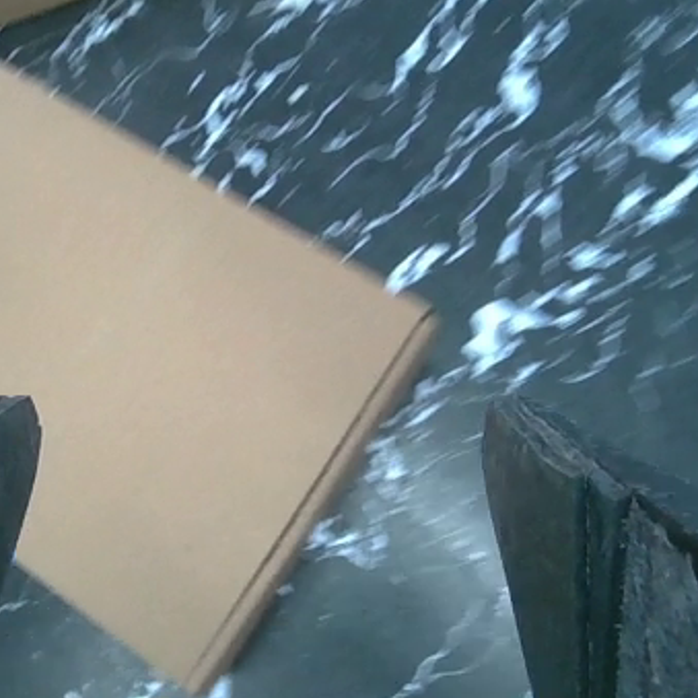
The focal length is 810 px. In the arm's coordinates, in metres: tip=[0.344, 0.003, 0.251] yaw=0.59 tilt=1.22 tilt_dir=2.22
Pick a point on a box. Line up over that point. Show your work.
Box: pixel (211, 365)
Spot straight below the gripper: (347, 529)
Offset right in the picture ≈ -0.051 m
Offset up in the picture ≈ 0.063 m
Picture right, in the arm's axes = (cos(yaw), sin(yaw)) = (cos(0.59), sin(0.59)) = (0.831, 0.556)
Picture up, in the arm's axes = (-sin(yaw), cos(yaw)) = (-0.556, 0.831)
Move = offset right × picture right + offset up × picture up = -0.051 × (0.831, 0.556) + 0.063 × (-0.556, 0.831) = (-0.077, 0.024) m
Goal = tip + move = (0.344, 0.003) + (-0.077, 0.024) = (0.267, 0.027) m
Distance to move = √((-0.077)² + 0.024²) = 0.081 m
Lined up to begin with (within 0.02 m)? 0.081 ≥ 0.02, so no
